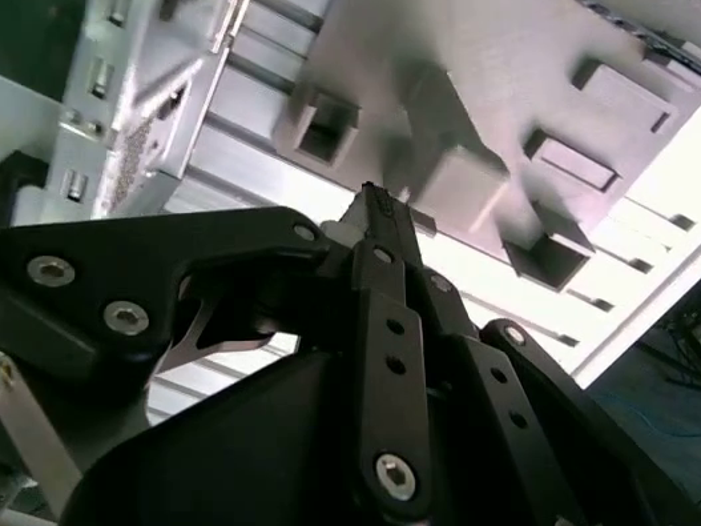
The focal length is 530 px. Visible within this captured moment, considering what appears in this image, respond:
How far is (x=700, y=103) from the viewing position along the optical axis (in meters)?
0.306

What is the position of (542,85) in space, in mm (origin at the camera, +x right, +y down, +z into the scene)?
(110, -102, 302)

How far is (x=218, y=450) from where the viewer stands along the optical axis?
2.59 inches

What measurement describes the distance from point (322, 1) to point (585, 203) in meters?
0.206

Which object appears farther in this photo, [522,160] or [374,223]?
[522,160]

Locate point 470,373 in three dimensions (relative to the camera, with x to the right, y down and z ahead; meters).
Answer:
(0.021, 0.020, 0.096)

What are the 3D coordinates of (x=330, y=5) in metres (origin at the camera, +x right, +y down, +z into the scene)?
(-0.011, -0.141, 0.285)

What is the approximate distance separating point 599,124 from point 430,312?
9.99 inches

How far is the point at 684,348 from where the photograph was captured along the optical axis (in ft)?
4.143

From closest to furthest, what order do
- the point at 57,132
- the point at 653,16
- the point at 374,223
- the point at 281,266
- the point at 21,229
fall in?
1. the point at 21,229
2. the point at 281,266
3. the point at 374,223
4. the point at 57,132
5. the point at 653,16

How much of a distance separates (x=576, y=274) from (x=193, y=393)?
32.2 centimetres

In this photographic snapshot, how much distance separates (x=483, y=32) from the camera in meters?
0.287

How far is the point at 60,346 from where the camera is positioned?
0.230ft

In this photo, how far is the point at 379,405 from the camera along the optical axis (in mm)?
76

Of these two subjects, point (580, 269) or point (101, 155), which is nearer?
point (101, 155)

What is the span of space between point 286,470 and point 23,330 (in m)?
0.041

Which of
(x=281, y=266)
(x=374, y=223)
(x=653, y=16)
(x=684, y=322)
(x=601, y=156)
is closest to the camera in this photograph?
(x=281, y=266)

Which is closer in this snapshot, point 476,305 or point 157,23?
point 157,23

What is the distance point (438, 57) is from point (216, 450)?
27.7cm

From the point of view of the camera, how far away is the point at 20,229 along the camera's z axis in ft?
0.264

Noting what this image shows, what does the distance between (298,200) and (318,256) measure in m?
0.237

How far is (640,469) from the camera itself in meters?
0.093

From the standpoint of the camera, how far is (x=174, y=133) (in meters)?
0.317
